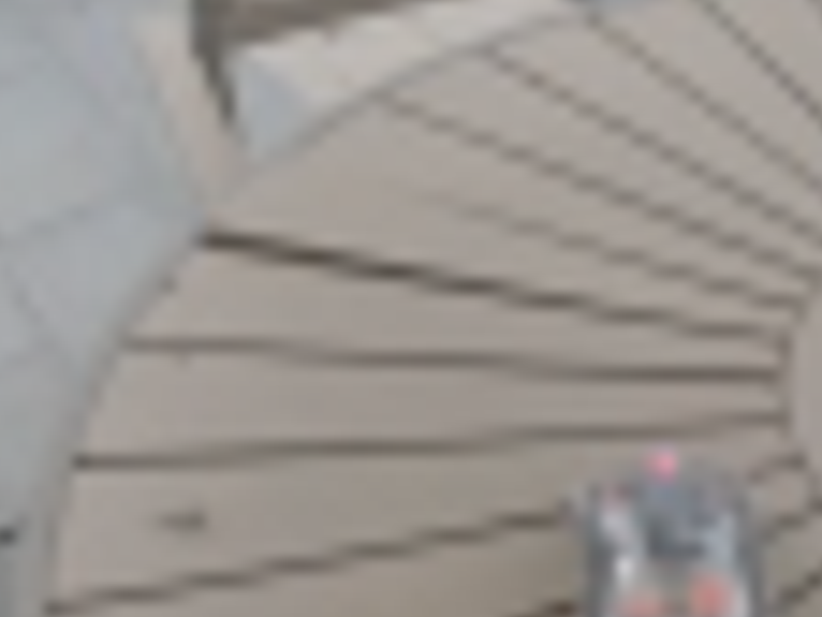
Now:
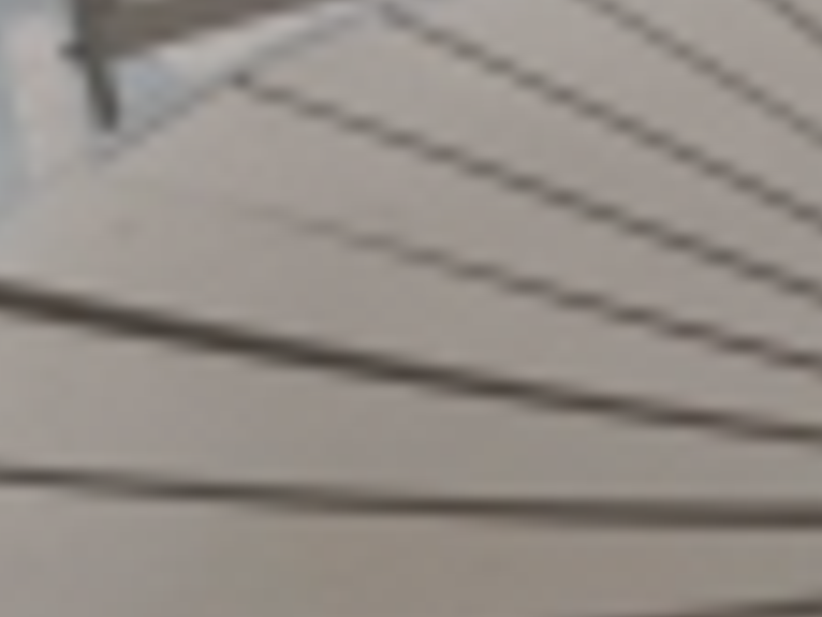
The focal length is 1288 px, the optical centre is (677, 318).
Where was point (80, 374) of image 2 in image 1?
[303, 293]
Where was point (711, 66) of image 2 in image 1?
[704, 99]
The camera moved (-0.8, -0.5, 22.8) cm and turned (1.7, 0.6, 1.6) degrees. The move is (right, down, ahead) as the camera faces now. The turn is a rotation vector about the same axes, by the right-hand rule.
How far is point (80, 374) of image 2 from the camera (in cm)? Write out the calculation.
Same point in image 1: (303, 293)
Lens distortion: too large to triangulate
Estimated depth ≈ 32.8 cm
